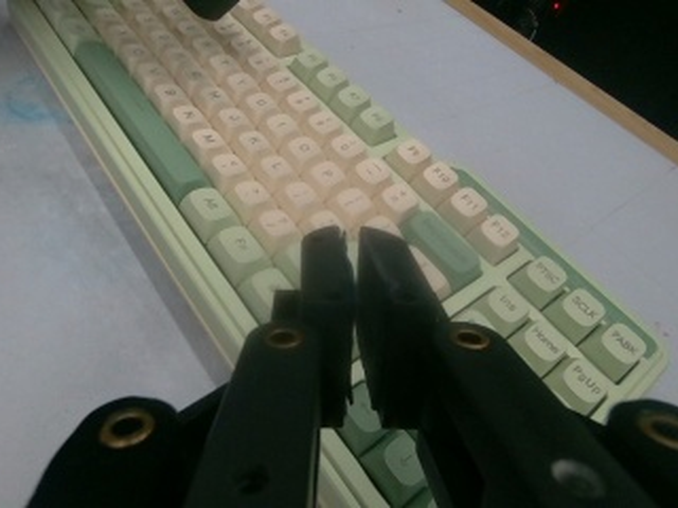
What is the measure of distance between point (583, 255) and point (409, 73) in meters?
0.187

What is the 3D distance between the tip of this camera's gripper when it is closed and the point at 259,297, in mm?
61

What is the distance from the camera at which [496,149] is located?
326mm

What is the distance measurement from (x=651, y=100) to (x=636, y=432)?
5.902ft

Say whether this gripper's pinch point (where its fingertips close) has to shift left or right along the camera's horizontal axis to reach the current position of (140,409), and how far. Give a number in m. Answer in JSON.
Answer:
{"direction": "left", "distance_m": 0.029}

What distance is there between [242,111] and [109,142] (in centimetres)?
6.6

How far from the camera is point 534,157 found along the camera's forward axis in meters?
0.331

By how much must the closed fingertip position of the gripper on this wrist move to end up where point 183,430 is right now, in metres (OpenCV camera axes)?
(-0.023, 0.017, -0.053)

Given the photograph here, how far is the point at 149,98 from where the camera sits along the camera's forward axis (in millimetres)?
222

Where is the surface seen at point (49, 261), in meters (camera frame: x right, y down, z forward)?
(-0.118, 0.003, 0.180)

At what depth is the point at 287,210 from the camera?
0.197 m

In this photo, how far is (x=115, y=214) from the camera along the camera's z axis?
7.99 inches

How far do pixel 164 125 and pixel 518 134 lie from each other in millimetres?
254

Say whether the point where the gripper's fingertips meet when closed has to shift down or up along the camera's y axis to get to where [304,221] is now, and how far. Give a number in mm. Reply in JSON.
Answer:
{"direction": "up", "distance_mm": 20}

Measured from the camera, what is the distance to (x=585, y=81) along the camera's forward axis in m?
0.477

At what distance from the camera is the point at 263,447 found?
5.2cm

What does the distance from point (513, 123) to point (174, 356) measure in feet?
0.981

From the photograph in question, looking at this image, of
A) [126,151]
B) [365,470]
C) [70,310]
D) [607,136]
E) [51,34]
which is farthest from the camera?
[607,136]

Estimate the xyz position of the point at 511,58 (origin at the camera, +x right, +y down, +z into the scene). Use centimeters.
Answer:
(15.8, -18.0, 43.1)

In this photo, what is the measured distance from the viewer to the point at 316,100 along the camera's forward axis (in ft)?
0.824

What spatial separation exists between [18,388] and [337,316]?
0.132 m

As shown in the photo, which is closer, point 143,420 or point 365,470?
point 143,420

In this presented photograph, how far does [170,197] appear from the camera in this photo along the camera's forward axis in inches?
7.57

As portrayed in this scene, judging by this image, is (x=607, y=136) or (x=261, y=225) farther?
(x=607, y=136)

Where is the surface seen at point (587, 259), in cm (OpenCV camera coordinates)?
(14.5, 0.3, 27.7)

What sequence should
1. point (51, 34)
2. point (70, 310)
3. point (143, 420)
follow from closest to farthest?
point (143, 420)
point (70, 310)
point (51, 34)

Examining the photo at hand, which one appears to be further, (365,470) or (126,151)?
(126,151)
